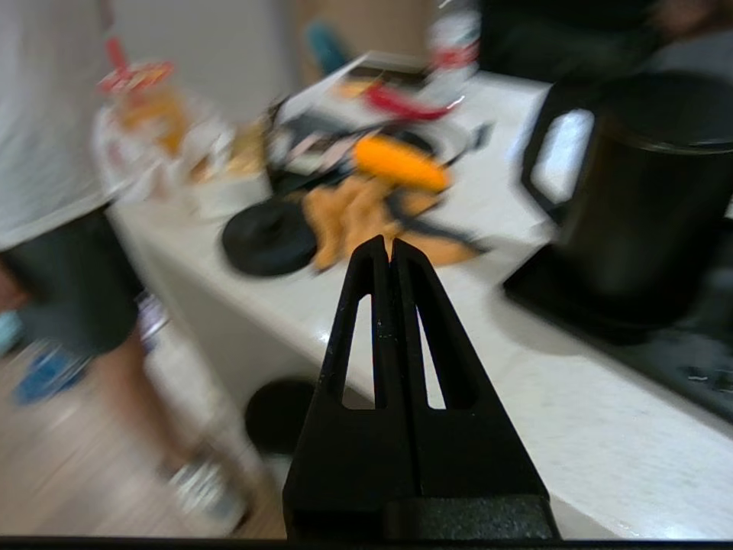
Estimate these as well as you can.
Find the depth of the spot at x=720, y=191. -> 376 mm
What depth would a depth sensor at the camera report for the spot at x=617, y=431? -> 409 mm
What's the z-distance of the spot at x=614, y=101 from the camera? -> 401 mm
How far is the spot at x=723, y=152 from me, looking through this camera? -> 352 mm
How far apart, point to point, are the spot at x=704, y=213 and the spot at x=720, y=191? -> 21 mm
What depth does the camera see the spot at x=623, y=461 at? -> 392 mm
